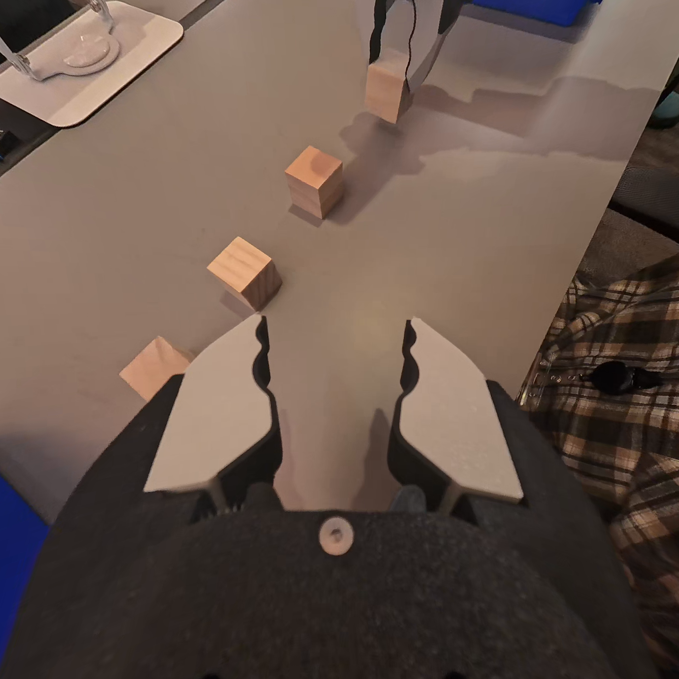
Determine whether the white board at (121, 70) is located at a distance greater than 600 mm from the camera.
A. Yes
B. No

B

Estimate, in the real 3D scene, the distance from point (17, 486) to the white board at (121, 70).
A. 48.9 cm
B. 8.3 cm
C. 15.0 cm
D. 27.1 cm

A

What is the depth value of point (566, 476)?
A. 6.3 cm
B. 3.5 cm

A

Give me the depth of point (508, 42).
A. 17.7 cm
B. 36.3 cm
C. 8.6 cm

B

